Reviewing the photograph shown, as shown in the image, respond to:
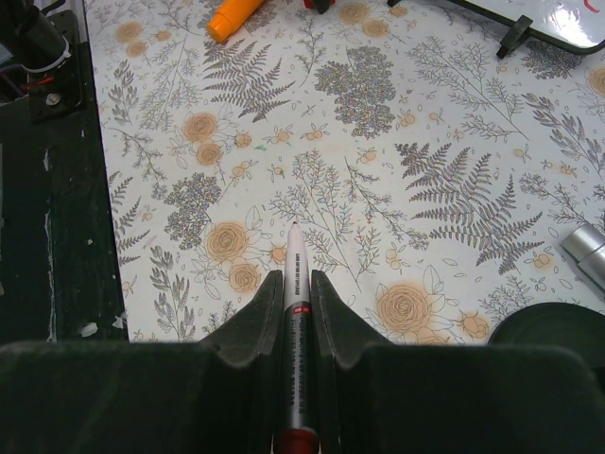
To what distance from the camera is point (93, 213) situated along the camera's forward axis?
15.43 inches

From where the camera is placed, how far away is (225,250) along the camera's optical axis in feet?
1.150

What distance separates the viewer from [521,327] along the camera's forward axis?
27.7 cm

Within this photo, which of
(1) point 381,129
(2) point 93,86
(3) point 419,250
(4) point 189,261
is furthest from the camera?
(2) point 93,86

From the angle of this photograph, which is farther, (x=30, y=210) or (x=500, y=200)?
(x=30, y=210)

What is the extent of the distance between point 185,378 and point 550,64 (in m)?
0.483

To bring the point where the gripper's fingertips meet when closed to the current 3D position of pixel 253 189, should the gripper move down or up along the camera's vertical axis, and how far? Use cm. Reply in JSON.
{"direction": "up", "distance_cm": 6.1}

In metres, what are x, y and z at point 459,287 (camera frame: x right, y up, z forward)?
(0.131, -0.046, 0.308)

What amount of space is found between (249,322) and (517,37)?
423 mm

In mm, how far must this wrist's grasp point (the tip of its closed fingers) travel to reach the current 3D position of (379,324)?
178

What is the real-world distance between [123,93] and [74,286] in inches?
9.59

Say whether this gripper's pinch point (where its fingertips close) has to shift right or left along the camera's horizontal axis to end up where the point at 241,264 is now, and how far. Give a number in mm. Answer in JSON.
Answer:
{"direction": "left", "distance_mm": 55}

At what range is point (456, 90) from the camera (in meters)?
0.388

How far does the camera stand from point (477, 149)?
357 millimetres

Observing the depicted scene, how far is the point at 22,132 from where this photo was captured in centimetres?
45.3

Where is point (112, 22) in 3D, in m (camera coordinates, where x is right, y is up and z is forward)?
(-0.267, 0.293, 0.515)

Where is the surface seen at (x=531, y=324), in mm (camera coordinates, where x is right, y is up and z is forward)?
(172, -70, 277)

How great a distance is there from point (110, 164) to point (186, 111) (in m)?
0.104

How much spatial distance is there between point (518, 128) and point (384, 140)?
0.130m

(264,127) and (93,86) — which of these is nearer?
(264,127)

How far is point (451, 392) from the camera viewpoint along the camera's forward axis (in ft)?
0.103

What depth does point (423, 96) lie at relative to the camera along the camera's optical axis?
39.1cm

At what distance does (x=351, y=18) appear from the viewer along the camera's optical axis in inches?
17.85

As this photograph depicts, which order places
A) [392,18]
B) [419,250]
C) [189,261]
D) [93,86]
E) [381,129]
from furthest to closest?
[93,86], [392,18], [381,129], [189,261], [419,250]

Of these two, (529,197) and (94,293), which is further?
(94,293)

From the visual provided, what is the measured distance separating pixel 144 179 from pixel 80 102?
158 mm

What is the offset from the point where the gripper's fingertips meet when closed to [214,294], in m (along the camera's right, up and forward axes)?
(-0.079, -0.038, 0.186)
